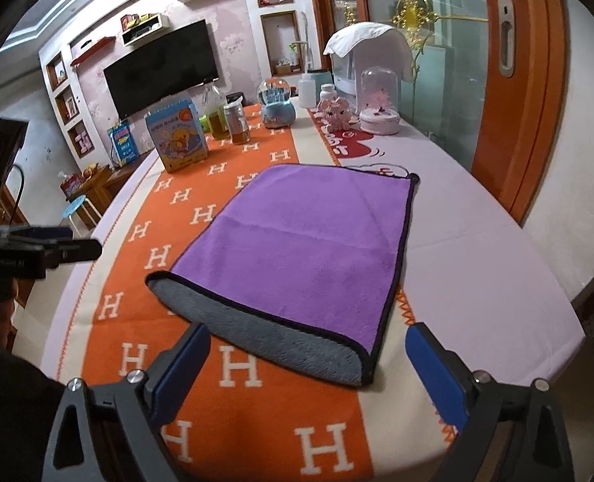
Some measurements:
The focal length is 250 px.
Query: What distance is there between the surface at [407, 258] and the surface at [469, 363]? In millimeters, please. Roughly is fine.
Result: 146
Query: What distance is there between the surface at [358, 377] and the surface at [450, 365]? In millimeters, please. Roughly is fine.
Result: 132
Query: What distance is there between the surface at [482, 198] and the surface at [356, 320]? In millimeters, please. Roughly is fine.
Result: 326
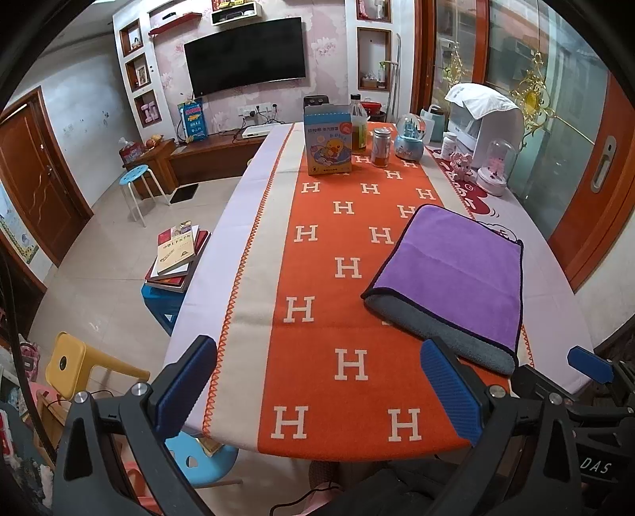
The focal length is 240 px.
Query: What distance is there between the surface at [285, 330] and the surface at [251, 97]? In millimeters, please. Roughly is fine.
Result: 2360
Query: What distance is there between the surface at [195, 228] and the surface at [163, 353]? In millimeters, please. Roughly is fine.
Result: 775
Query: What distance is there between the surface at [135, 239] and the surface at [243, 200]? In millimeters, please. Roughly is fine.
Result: 1808
